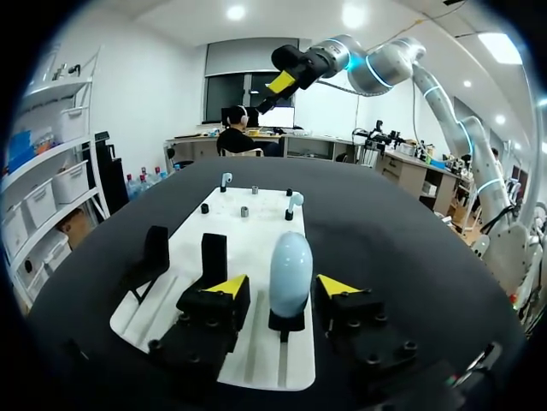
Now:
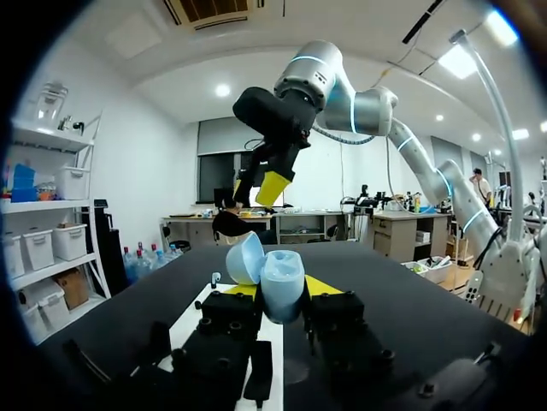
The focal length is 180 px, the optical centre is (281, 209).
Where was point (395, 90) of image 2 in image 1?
[424, 42]
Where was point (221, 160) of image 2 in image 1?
[231, 80]
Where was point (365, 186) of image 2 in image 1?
[380, 122]
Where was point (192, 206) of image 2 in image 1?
[198, 126]
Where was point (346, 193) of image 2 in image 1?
[359, 124]
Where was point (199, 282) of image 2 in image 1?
[204, 189]
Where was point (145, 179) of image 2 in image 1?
[149, 104]
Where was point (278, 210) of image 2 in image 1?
[287, 131]
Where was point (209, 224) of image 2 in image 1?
[214, 143]
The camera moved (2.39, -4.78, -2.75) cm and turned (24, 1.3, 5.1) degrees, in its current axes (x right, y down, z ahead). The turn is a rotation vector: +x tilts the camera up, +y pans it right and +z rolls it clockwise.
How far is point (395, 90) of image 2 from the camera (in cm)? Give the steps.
In image 1: (424, 42)
Lens distortion: too large to triangulate
Depth by eye ≈ 169.5 cm
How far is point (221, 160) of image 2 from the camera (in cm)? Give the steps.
In image 1: (231, 80)
Lens distortion: too large to triangulate
Depth by eye ≈ 304.9 cm
